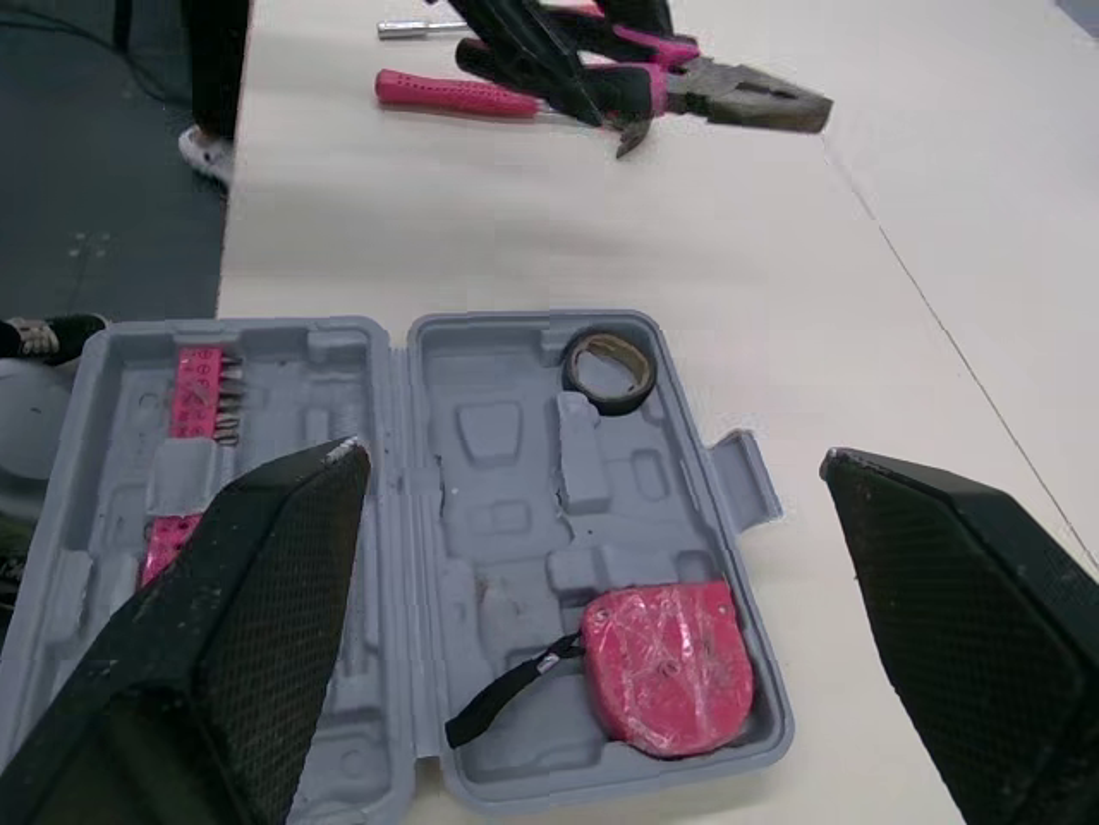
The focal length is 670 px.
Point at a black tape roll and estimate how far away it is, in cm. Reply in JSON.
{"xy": [605, 344], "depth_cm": 31.8}
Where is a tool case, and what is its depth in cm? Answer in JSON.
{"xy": [483, 562], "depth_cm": 25.8}
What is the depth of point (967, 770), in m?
0.069
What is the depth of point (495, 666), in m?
0.236
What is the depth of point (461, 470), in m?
0.279
